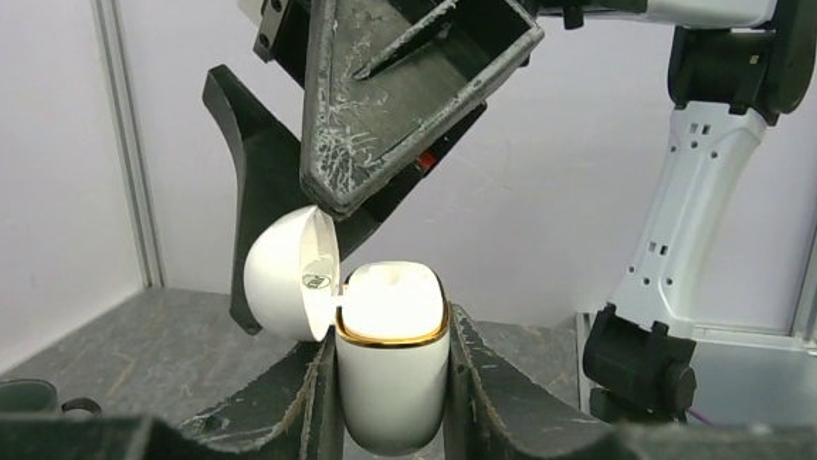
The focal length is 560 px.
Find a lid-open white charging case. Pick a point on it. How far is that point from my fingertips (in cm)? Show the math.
Where the fingertips would meet: pixel (397, 319), depth ≈ 14.9 cm
Lid-open white charging case: pixel (390, 304), depth ≈ 11.2 cm
Ahead = object depth - fingertip depth = 11.2 - 14.9 = -3.7 cm
Right of the fingertips ≈ -0.1 cm
Down from the fingertips ≈ -0.8 cm
Distance = √(ahead² + right² + down²) = √((-3.7)² + (-0.1)² + (-0.8)²) = 3.8 cm
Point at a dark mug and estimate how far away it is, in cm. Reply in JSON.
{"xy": [9, 396], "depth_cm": 51.3}
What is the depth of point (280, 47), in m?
0.234
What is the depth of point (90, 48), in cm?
83.4
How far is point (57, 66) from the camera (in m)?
0.782
